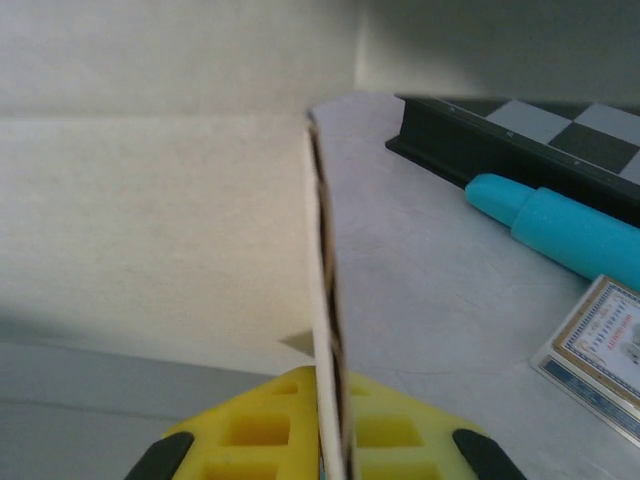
Point (534,242) — depth? Give it in inches. Round it.
It's about 8 in away.

Now find how far point (638,314) is from point (292,397). Give it in inches. Round it.
My estimate is 7 in.

Not the pixel distance, the real one: how far is point (442,424) from point (605,429)? Give it in inches. Round it.
Close to 5 in.

